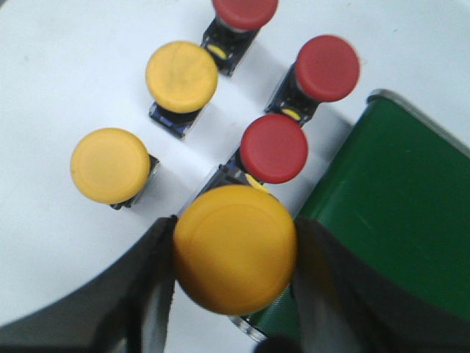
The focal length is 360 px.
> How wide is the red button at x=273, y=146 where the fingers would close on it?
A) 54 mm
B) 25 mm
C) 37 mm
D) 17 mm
C
